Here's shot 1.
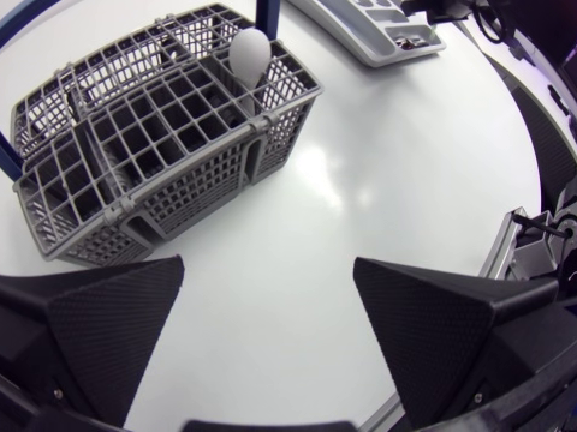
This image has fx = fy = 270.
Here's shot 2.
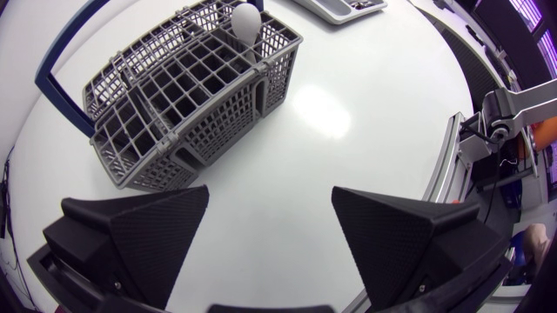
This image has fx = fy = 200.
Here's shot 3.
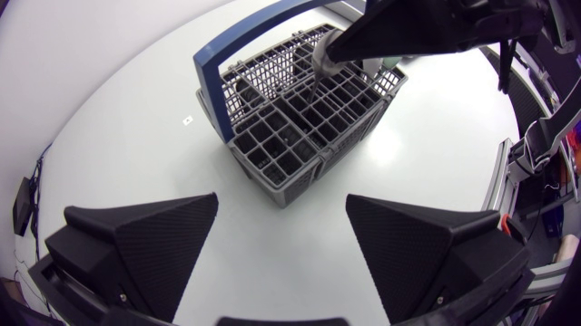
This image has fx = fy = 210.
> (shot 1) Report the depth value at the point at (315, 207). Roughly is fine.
28 cm
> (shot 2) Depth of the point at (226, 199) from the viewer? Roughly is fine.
24 cm
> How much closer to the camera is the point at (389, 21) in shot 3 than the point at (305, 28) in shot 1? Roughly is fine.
31 cm
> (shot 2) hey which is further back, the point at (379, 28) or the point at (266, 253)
the point at (379, 28)
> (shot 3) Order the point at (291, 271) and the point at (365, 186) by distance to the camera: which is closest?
the point at (291, 271)
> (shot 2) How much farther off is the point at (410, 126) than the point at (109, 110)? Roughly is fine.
15 cm
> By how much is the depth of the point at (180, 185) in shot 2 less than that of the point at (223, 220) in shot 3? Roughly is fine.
4 cm
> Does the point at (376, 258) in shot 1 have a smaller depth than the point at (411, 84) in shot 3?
yes
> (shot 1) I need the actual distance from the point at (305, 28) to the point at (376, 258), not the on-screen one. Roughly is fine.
38 cm
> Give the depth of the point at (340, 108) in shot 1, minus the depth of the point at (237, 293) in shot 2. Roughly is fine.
14 cm
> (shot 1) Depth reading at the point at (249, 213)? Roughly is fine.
27 cm
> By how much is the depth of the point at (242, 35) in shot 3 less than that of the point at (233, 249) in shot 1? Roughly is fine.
14 cm
